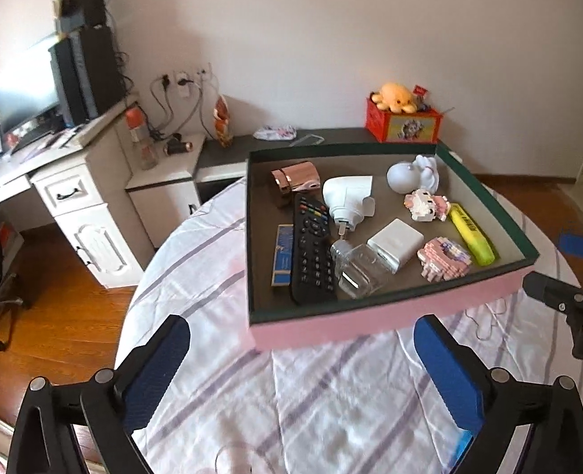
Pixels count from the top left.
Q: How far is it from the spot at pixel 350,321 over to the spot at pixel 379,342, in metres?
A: About 0.044 m.
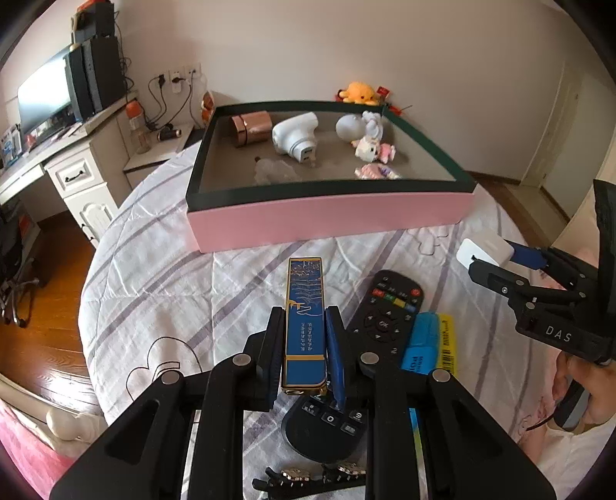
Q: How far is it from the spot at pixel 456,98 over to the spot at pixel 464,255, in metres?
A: About 1.799 m.
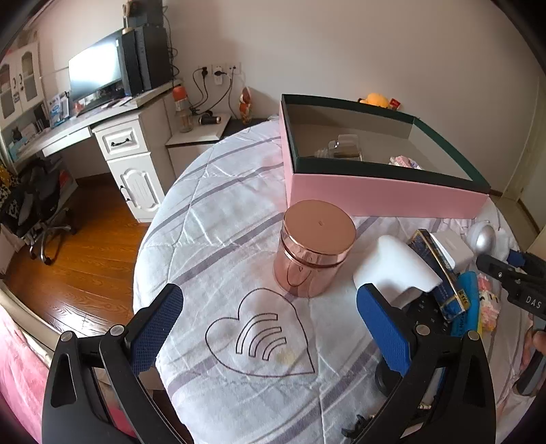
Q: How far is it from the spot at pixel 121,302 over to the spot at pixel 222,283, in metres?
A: About 1.013 m.
